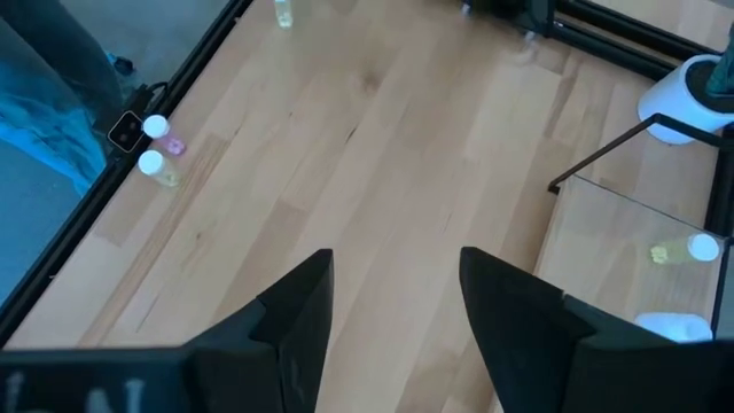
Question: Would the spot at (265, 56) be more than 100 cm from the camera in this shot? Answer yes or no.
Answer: No.

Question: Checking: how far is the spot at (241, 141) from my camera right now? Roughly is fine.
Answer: 50 cm.

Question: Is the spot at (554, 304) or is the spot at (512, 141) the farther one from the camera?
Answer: The spot at (512, 141).

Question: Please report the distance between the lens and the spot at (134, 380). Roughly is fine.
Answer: 3 cm.

